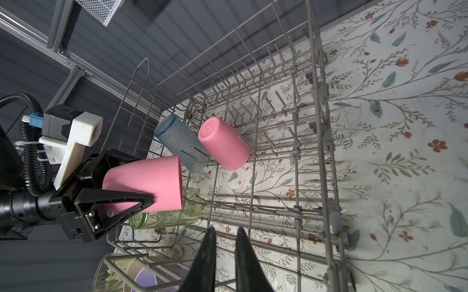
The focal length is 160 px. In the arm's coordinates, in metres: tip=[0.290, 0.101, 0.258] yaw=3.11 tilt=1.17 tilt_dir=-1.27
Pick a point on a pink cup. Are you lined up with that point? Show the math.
Pink cup: at (218, 136)
Where the gripper would land if lowered vertically: (319, 249)
Offset right in the image ≈ -0.098 m
Offset up in the image ≈ 0.172 m
Image right, in the arm's axes = (cos(yaw), sin(yaw)) = (cos(3.11), sin(3.11)) = (-1.000, 0.032)
Image up, in the arm's axes = (-sin(yaw), cos(yaw)) = (-0.032, -1.000)
Move = offset right × image right + offset up × image up = -0.098 × (-1.000, 0.032) + 0.172 × (-0.032, -1.000) = (0.092, -0.175) m
Target = tip + move = (0.290, 0.101) + (0.092, -0.175) = (0.382, -0.074) m
Distance to move = √(0.092² + (-0.175)²) = 0.198 m
Lined up (within 0.02 m)? 0.198 ≥ 0.02, so no
